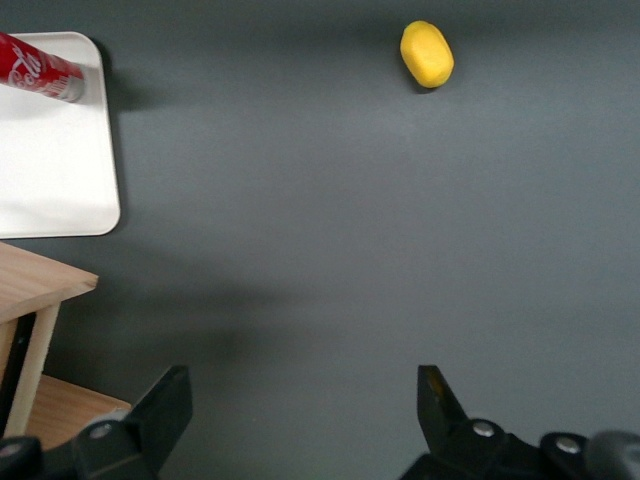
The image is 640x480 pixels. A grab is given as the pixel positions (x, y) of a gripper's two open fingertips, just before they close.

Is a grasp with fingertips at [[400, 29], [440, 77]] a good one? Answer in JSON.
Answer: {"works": false, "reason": "finger_hits_object"}

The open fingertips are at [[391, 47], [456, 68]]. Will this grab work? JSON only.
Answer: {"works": true}

